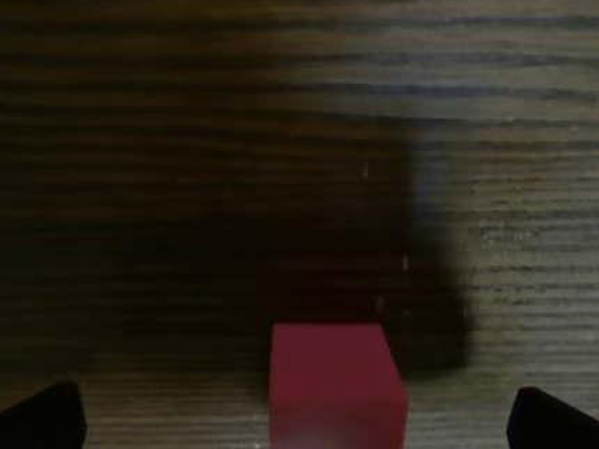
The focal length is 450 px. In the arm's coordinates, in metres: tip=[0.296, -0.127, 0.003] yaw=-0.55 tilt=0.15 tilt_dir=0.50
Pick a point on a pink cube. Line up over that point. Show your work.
Pink cube: at (335, 403)
Spot straight below the gripper: (292, 413)
Error right in the picture ~ 0.007 m
Error up in the picture ~ 0.013 m
Picture right, in the arm's axes = (cos(yaw), sin(yaw)) = (cos(-0.55), sin(-0.55)) = (0.853, -0.523)
Picture up, in the arm's axes = (-sin(yaw), cos(yaw)) = (0.523, 0.853)
Move = error right * picture right + error up * picture up = 0.007 * (0.853, -0.523) + 0.013 * (0.523, 0.853) = (0.013, 0.007) m
Goal = tip + move = (0.296, -0.127) + (0.013, 0.007) = (0.309, -0.120) m
Distance to move = sqrt(0.013**2 + 0.007**2) = 0.015 m
Lined up before the move (within 0.02 m)? 0.015 < 0.02, so yes
